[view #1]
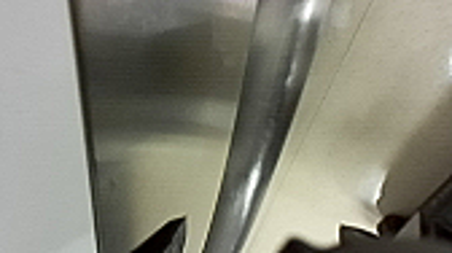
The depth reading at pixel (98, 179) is 15.1 cm.
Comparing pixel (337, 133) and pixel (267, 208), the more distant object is pixel (267, 208).
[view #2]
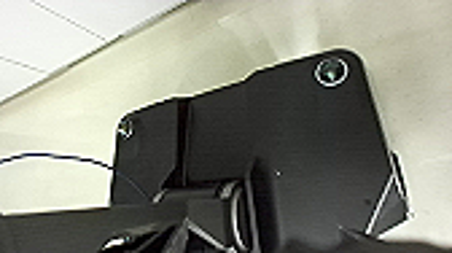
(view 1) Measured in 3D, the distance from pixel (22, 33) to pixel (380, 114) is 88.0 cm.
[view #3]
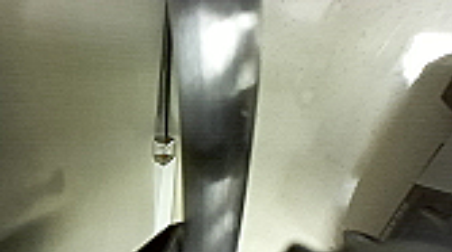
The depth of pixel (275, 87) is 66.9 cm.
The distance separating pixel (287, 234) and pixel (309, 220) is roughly 9.6 cm.
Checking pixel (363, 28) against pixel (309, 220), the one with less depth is pixel (363, 28).
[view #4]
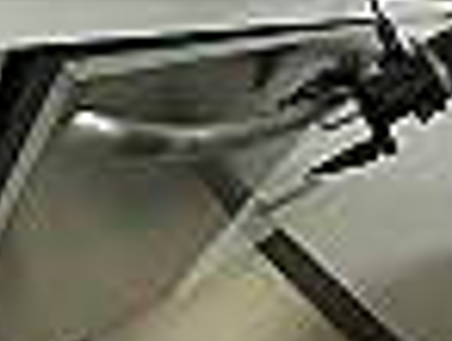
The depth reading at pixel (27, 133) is 41.2 cm.
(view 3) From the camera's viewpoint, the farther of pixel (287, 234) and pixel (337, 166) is pixel (287, 234).
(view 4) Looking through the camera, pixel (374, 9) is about 66.6 cm away.
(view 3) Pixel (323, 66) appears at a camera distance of 62.5 cm.
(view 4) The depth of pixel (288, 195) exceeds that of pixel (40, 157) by 86.6 cm.
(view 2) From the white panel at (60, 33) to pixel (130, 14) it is 33.2 cm.
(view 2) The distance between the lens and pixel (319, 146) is 43.8 cm.
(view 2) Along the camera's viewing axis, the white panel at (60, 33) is 102.2 cm out.
